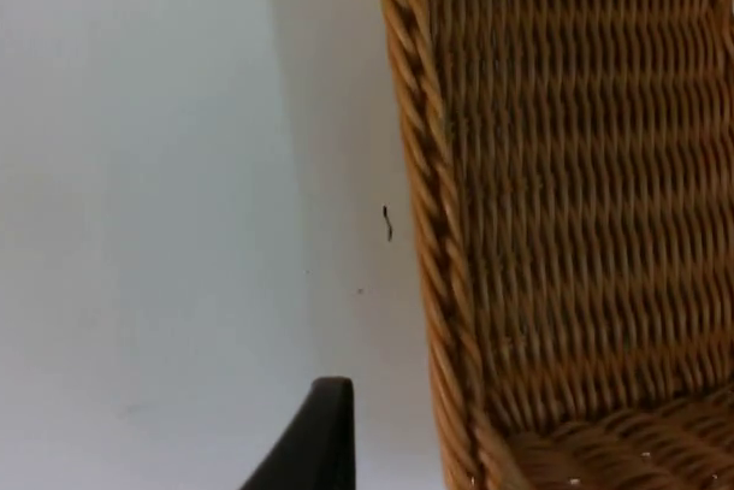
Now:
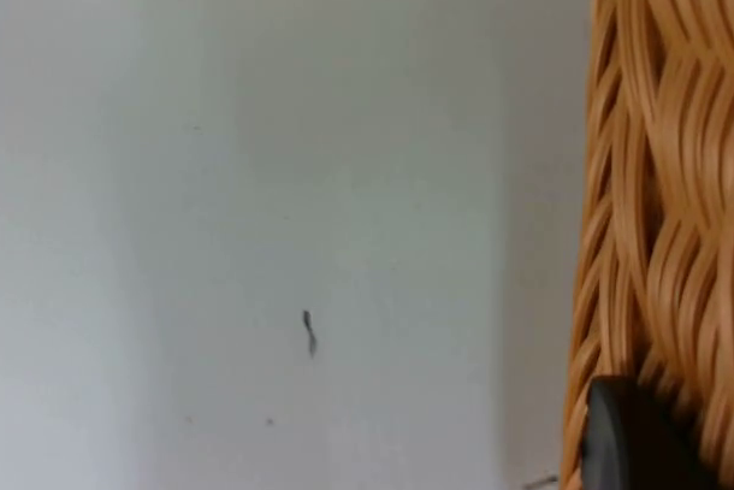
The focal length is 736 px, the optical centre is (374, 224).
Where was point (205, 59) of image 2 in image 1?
[323, 21]
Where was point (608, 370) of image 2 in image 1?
moved
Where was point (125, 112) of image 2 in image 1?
[274, 50]
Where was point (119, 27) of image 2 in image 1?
out of view
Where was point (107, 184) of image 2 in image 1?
[261, 94]
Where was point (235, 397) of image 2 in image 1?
[341, 257]
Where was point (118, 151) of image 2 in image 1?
[269, 73]
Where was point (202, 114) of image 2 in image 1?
[321, 55]
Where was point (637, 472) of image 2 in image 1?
on the gripper
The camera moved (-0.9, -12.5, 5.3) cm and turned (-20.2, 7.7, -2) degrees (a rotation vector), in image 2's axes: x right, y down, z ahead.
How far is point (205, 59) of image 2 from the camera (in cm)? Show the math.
Match in image 1: (323, 21)
Lens distortion: small
Without the rotation = (323, 21) rotated by (20.2, -7.7, 2) degrees = (215, -316)
Disparity in y = -316 − 59 = -375 px
Pixels from centre = -316 − 224 = -540 px
Depth = (focal length × move down − pixels from centre × move ahead) ÷ disparity = (736 × (-12.5) − (-540) × 5.3) ÷ (-375) = (-9200 − (-2862)) ÷ (-375) = -6338 ÷ (-375) = 16.9 cm
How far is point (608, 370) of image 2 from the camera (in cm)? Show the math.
Match in image 1: it moved, so can't triangulate
Depth by eye ≈ 13.8 cm
